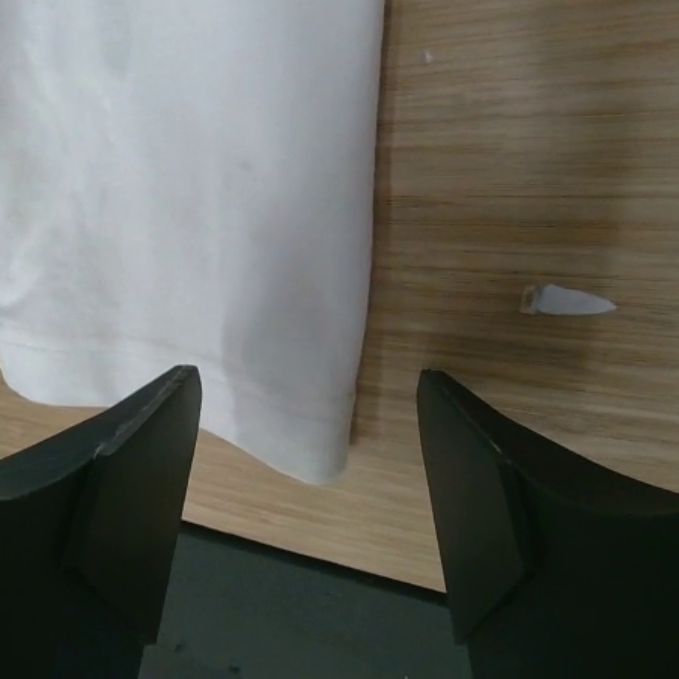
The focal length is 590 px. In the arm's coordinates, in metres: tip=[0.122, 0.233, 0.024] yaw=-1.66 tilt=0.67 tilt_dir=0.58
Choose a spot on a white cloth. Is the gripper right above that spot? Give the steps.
White cloth: at (106, 158)
Where the gripper would land: (332, 364)
Gap right in the image ≈ -0.073 m
Gap up in the image ≈ 0.052 m
Image right, in the arm's axes = (cos(yaw), sin(yaw)) = (cos(-1.66), sin(-1.66)) = (-0.089, -0.996)
Image up, in the arm's axes = (-sin(yaw), cos(yaw)) = (0.996, -0.089)
Move = gap right × image right + gap up × image up = -0.073 × (-0.089, -0.996) + 0.052 × (0.996, -0.089) = (0.058, 0.068) m
Target = tip + move = (0.122, 0.233) + (0.058, 0.068) = (0.180, 0.301) m
Length of the move = √(0.058² + 0.068²) = 0.089 m
Lined up (within 0.02 m)? 0.089 ≥ 0.02, so no
